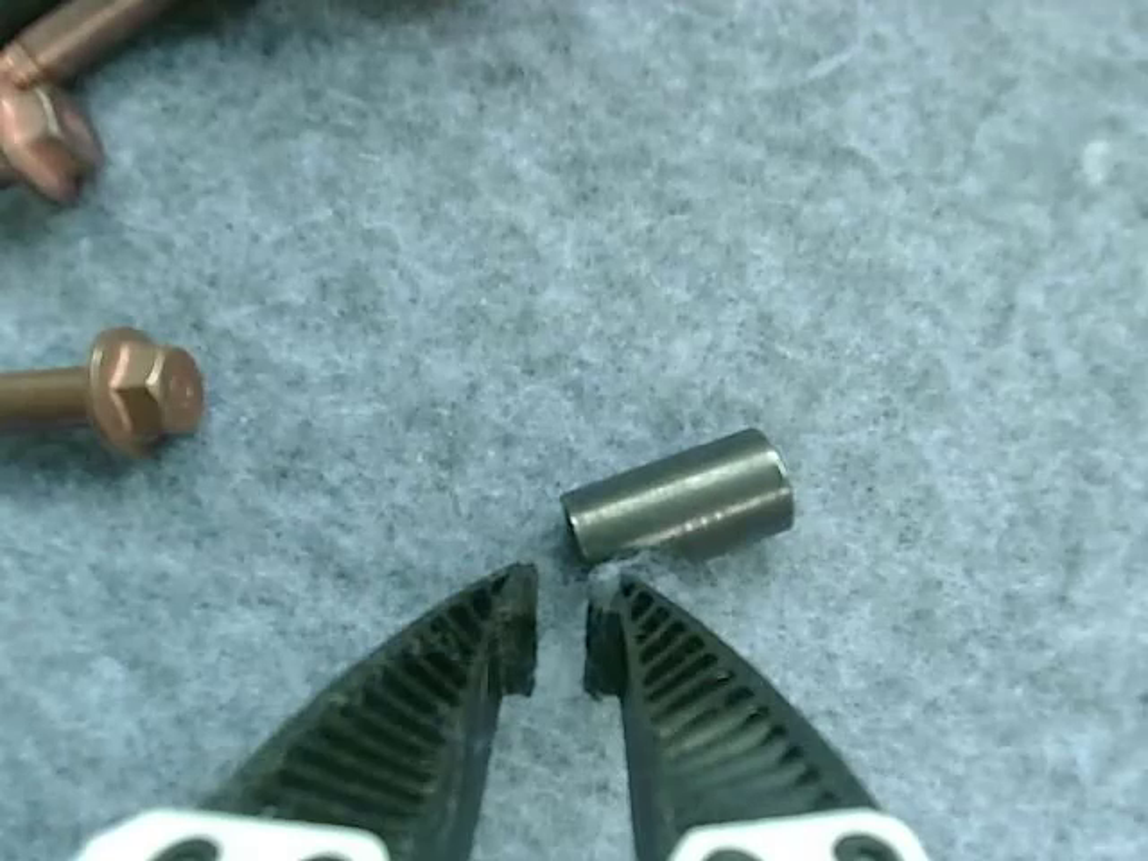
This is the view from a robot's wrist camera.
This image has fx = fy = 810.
Measure the width of the lone sleeve at (680, 497) from the image.
Answer: About 1.7 cm, judging by the image.
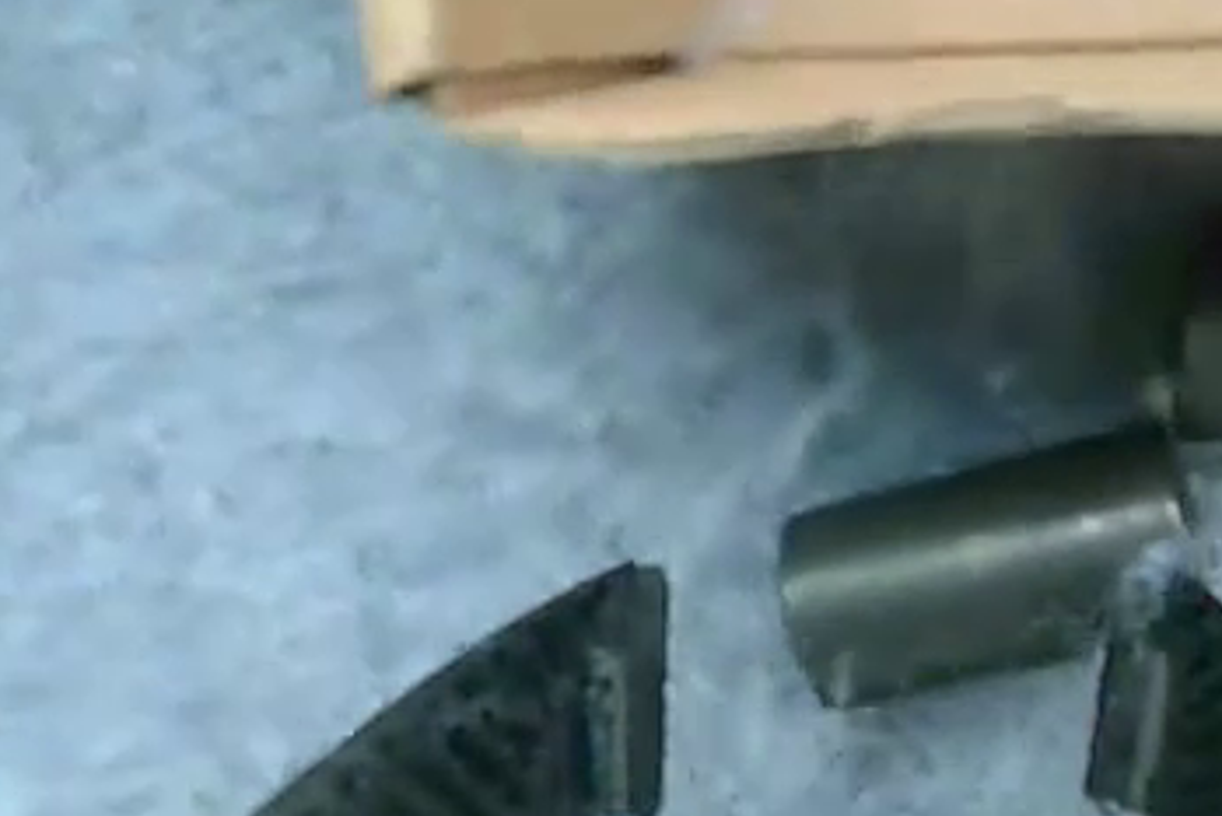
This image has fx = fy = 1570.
Measure the width of the loose dark sleeve at (989, 565) from the image.
Answer: About 1.7 cm, judging by the image.
